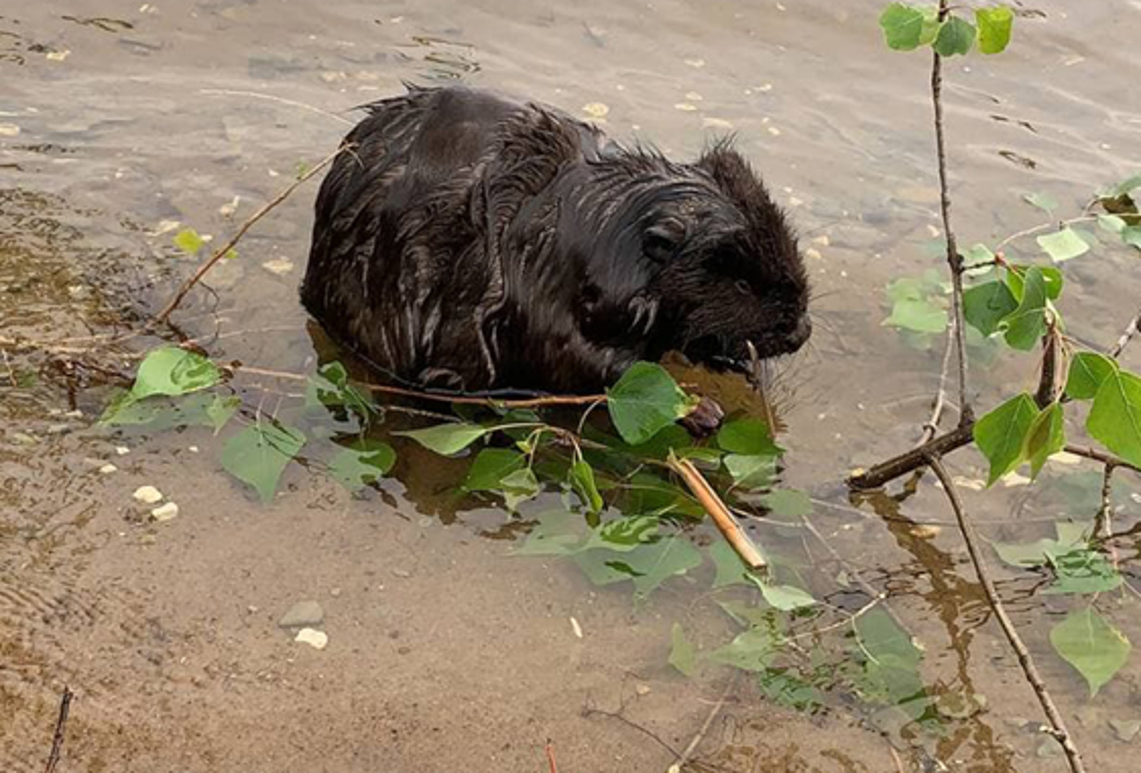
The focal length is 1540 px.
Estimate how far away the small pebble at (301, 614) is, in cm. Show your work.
Opposite edges: (279, 621), (324, 614)
Physical size ≈ 10.2 cm
Apparent size = √((324 - 279)² + (621 - 614)²) = 46 px
Depth = focal length · physical size / apparent size = 1540 · 10.2 / 46 = 341.5 cm
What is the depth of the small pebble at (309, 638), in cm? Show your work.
Opposite edges: (297, 632), (327, 644)
Physical size ≈ 7.1 cm
Apparent size = √((327 - 297)² + (644 - 632)²) = 32 px
Depth = focal length · physical size / apparent size = 1540 · 7.1 / 32 = 341.7 cm
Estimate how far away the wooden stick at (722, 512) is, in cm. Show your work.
Opposite edges: (672, 453), (762, 571)
Physical size ≈ 34.9 cm
Apparent size = √((762 - 672)² + (571 - 453)²) = 148 px
Depth = focal length · physical size / apparent size = 1540 · 34.9 / 148 = 363.1 cm
